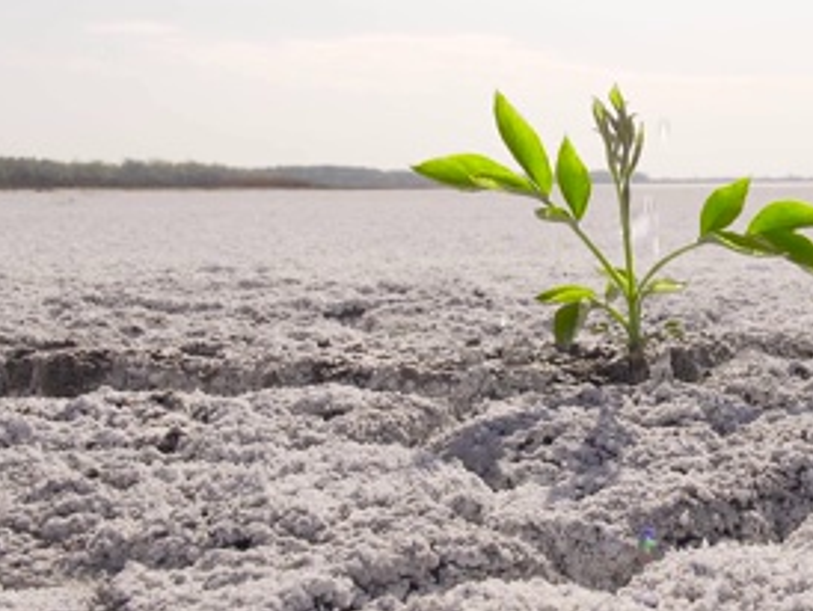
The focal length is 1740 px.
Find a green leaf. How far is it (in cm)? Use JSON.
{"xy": [473, 173], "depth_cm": 65.9}
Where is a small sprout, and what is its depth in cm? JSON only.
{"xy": [621, 170], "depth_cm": 66.7}
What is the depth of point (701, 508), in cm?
49.8
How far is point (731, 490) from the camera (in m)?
0.508
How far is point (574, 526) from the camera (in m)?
0.485
